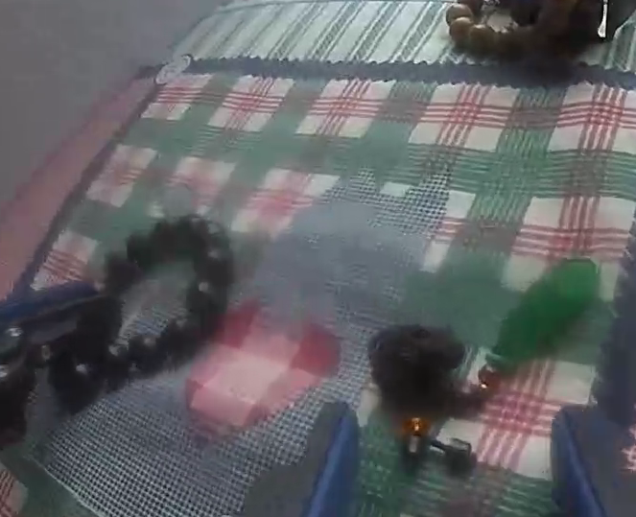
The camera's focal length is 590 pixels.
which farther point (62, 121) vs point (275, 373): Point (62, 121)
point (577, 170) observed depth: 15.6cm
nearer of point (574, 462) and point (115, 430): Point (574, 462)
point (39, 229) z-depth: 26.1cm
point (579, 457) camera range: 9.1cm
